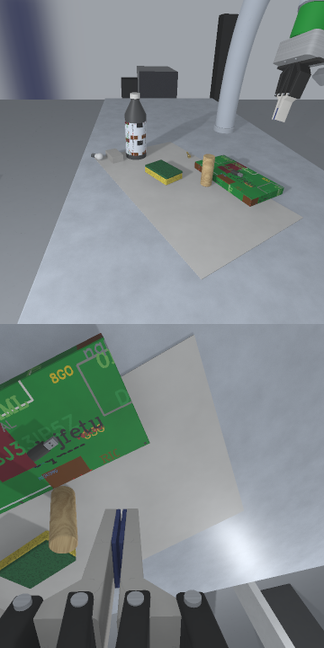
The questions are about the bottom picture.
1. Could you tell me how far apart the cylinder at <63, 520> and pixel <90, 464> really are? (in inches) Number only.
2.7
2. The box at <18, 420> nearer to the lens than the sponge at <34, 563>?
Yes.
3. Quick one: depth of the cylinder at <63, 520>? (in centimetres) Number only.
27.8
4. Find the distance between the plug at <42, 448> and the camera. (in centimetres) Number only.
25.1
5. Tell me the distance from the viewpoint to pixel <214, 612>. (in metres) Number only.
2.582
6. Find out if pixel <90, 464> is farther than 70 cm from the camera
No.
